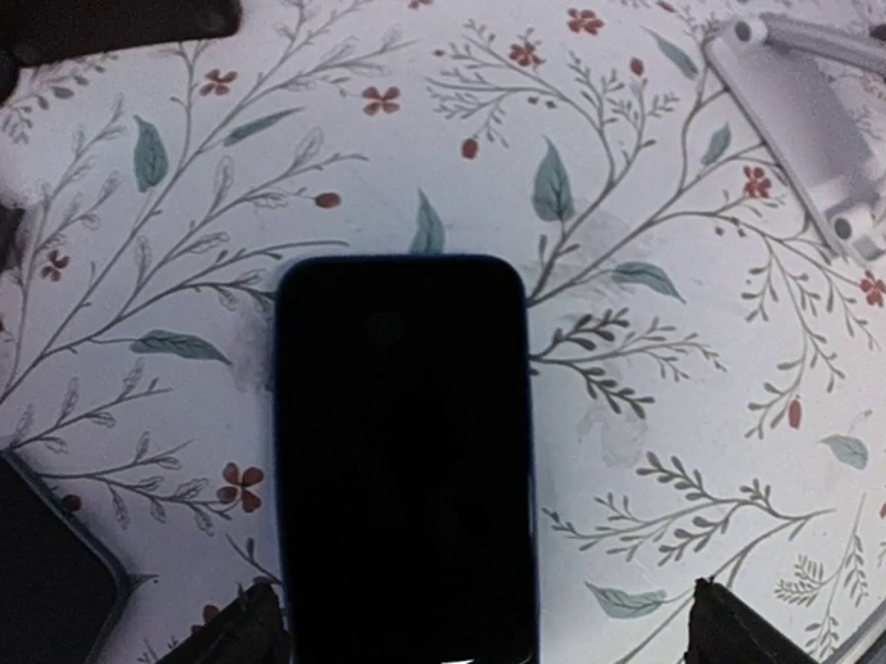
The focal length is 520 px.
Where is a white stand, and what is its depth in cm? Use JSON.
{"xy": [759, 55], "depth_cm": 18.5}
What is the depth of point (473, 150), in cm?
16.4
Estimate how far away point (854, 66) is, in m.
0.145
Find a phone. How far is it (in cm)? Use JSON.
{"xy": [403, 383], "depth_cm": 14.0}
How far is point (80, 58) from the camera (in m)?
0.148
